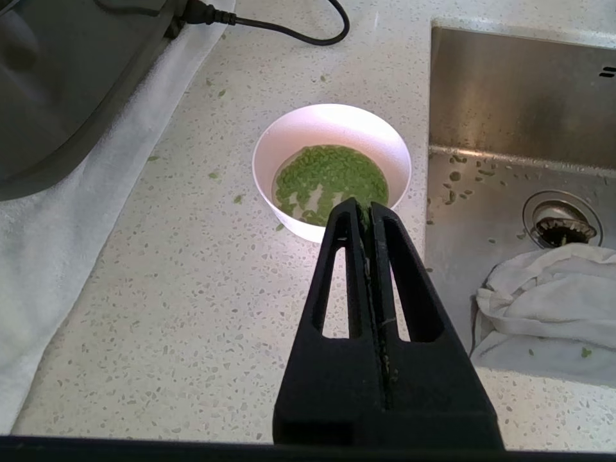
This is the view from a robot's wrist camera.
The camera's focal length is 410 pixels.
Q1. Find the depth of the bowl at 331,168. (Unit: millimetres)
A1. 346 millimetres

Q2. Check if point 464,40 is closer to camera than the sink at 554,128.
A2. yep

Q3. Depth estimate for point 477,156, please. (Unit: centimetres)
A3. 63.1 centimetres

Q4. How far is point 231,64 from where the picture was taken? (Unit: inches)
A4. 17.1 inches

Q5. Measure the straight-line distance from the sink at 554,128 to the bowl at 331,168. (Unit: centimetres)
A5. 41.4 centimetres

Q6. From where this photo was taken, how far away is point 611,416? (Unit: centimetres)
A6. 25.4 centimetres

